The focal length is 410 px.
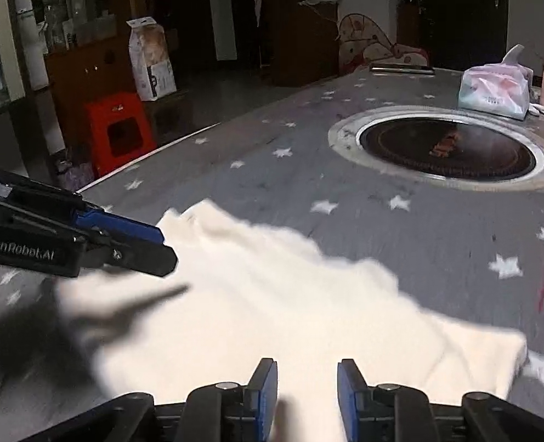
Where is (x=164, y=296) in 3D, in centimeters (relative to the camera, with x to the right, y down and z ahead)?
(-7.2, 4.9, 26.2)

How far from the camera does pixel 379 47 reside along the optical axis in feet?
12.346

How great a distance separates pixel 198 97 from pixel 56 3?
6.952ft

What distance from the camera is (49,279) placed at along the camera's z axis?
31.7 cm

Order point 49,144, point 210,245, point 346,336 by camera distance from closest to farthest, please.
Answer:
1. point 346,336
2. point 210,245
3. point 49,144

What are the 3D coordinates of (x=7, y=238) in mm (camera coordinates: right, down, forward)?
(-113, 4, 147)

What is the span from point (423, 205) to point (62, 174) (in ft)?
5.897

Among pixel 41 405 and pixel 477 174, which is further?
pixel 477 174

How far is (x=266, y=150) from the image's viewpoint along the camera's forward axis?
513 mm

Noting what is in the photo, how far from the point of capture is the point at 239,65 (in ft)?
15.875

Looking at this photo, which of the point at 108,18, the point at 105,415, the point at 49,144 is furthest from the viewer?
the point at 108,18

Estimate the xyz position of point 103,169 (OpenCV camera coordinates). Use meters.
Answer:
(-0.855, -0.275, 1.939)

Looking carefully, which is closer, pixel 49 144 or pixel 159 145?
pixel 49 144

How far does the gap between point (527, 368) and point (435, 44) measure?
4942 mm

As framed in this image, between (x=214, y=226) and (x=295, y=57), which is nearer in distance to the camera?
(x=214, y=226)

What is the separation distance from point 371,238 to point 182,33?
16.348 ft

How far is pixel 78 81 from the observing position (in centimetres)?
197.0

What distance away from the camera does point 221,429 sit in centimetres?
7.3

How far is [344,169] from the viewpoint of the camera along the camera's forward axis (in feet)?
1.444

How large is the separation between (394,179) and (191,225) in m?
0.216

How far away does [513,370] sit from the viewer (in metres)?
0.161

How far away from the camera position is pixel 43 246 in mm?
159

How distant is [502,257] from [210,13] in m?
5.333
